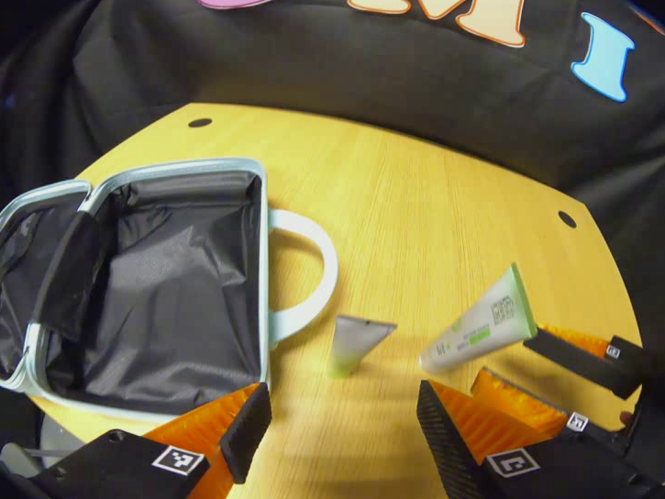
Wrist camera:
| sensor-to-suitcase seen at x=128, y=286 distance | 267 millimetres |
| the spot at pixel x=137, y=246–the spot at pixel x=209, y=311 distance | 142 millimetres |
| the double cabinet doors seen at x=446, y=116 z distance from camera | No double cabinet doors in view |
| the small tube seen at x=353, y=340 vs the spot at pixel x=481, y=416 depth delta | 96 millimetres |
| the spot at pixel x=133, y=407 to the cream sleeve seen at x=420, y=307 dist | Cream sleeve not visible |
| line length the spot at pixel x=140, y=358 to the spot at pixel x=221, y=164 | 265 millimetres |
| bigger tube (x, y) | x=482, y=331 |
| distance from camera to the wooden tabletop seen at x=404, y=213 | 424 millimetres |
